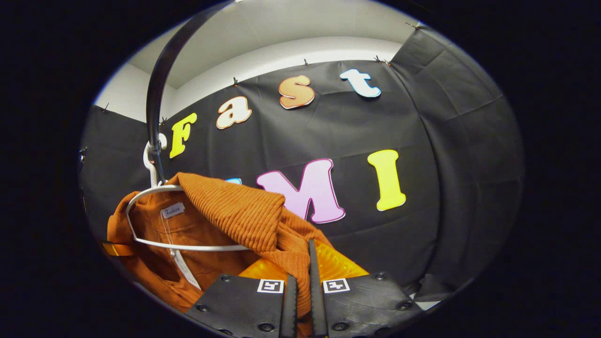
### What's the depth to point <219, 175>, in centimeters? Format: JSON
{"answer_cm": 70.6}

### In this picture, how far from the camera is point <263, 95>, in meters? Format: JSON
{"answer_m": 0.746}

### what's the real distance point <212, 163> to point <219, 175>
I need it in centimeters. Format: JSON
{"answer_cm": 9.0}

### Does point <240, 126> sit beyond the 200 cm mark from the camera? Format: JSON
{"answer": false}

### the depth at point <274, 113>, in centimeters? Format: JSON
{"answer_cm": 71.2}

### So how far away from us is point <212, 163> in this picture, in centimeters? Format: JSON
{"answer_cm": 71.6}

